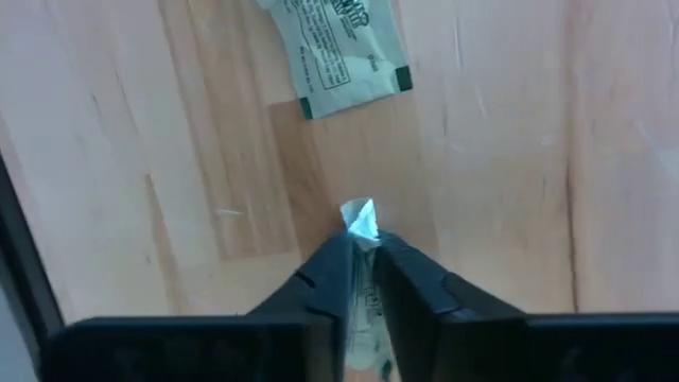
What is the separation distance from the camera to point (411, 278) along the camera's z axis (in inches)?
2.93

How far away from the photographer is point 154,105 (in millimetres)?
106

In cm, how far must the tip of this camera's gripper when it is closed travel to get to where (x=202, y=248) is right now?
5.6

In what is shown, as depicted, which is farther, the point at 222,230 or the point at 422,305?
the point at 222,230

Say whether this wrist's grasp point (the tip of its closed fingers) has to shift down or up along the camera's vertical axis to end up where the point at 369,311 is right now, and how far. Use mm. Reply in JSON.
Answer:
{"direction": "down", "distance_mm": 17}

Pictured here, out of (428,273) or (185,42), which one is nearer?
(428,273)

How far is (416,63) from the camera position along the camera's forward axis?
0.094 m

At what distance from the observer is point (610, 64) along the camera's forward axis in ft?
0.291

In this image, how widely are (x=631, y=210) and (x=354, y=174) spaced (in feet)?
0.256

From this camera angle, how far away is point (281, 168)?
105 millimetres

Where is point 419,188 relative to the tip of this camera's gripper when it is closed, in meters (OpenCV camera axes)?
(0.013, -0.019, -0.008)

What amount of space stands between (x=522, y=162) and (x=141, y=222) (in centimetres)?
12.0

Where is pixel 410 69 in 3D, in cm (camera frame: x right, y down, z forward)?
(2.0, -3.3, 9.5)

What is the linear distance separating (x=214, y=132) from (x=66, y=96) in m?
0.051

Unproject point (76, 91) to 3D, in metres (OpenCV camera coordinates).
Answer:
(-0.083, -0.031, 0.108)

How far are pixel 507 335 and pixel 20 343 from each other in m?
0.163

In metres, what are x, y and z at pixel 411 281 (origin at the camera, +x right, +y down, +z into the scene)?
(0.016, 0.020, 0.074)

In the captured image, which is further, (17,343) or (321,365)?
(17,343)

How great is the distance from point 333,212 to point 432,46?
0.180ft

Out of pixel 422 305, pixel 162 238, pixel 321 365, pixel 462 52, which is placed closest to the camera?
pixel 321 365

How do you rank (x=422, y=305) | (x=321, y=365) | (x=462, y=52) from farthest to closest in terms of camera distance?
(x=462, y=52) → (x=422, y=305) → (x=321, y=365)

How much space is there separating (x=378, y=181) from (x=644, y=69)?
0.074 metres

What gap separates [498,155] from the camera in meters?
0.097

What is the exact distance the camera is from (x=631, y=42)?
87 millimetres

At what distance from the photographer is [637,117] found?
0.297 feet

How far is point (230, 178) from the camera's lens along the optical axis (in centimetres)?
10.8

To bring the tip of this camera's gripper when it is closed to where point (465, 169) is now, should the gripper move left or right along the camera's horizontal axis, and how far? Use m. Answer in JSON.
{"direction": "right", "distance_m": 0.026}
